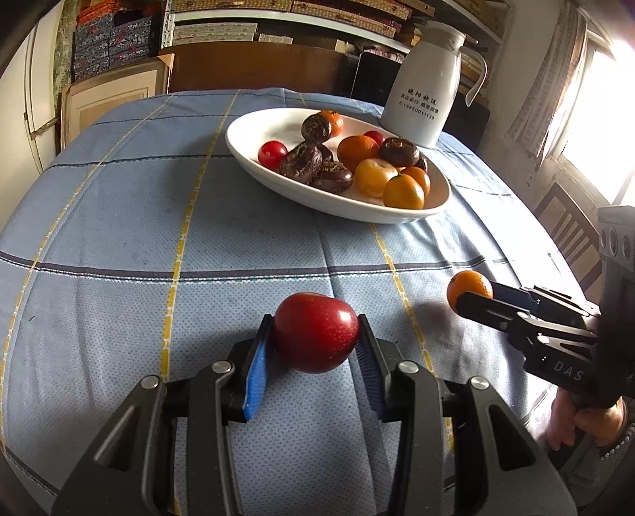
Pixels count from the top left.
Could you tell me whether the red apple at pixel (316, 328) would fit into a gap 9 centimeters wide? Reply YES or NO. YES.
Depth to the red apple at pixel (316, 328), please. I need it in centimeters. Approx. 9.9 centimeters.
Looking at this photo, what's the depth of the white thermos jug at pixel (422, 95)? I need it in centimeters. Approx. 36.8 centimeters.
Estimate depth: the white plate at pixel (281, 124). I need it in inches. Approx. 11.7 inches.
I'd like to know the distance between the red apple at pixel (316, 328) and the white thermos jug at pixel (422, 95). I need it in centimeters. Approx. 49.5 centimeters.
